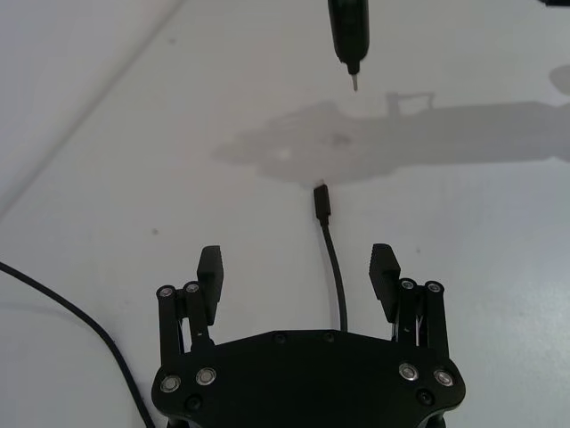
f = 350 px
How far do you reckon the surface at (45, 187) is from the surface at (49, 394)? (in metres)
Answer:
0.210 metres
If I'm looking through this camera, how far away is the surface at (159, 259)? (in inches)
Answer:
11.9 inches
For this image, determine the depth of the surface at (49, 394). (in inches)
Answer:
10.9 inches
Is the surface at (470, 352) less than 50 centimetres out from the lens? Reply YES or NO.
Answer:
YES
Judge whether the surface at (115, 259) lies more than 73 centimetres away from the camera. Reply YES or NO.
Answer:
NO
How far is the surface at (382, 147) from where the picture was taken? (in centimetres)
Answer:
31.0 centimetres
